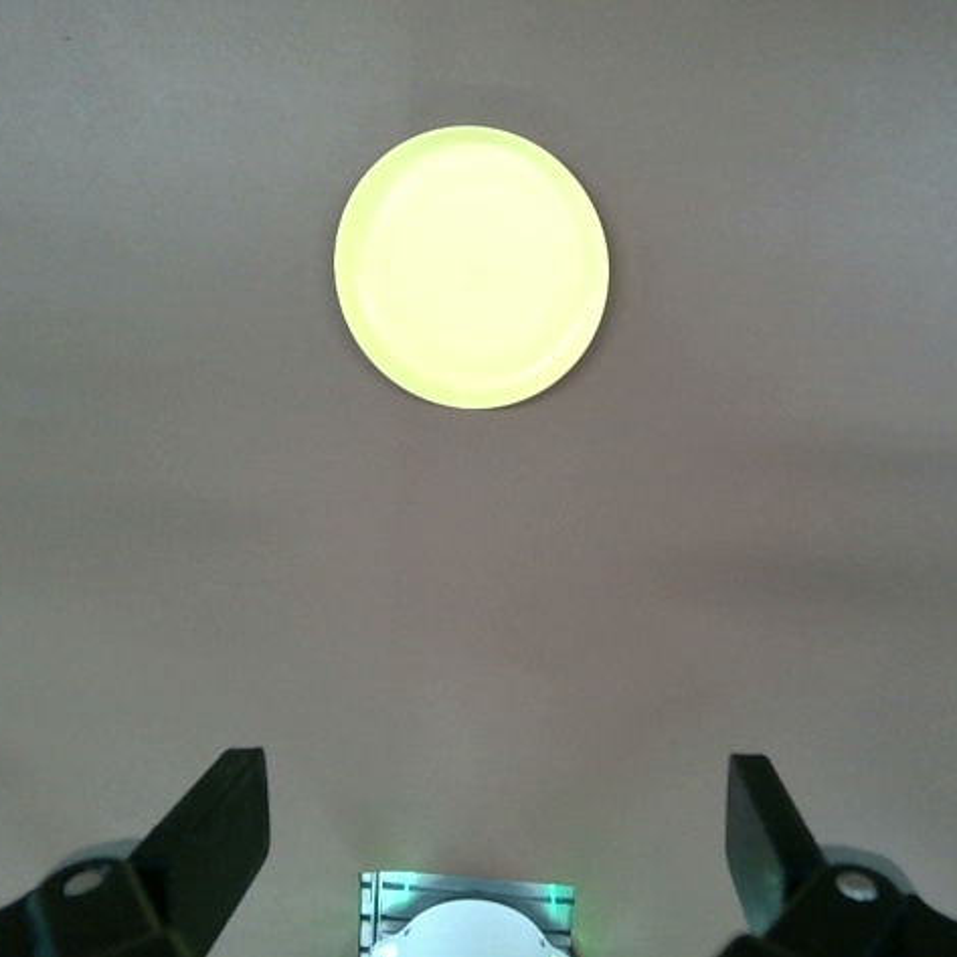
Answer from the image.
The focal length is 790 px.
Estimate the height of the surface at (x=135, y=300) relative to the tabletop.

0.000 metres

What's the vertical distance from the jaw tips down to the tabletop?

0.425 metres

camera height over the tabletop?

0.563 metres

